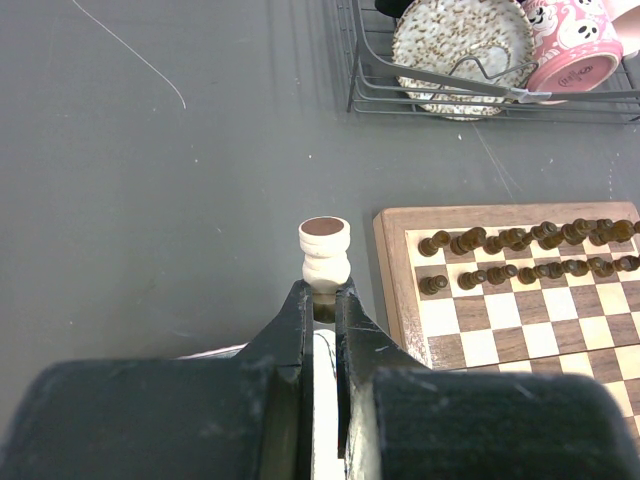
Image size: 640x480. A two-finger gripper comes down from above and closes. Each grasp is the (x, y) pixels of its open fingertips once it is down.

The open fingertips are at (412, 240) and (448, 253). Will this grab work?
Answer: Yes

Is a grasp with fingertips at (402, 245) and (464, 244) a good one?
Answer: No

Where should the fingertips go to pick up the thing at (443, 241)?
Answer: [[419, 228], [442, 263]]

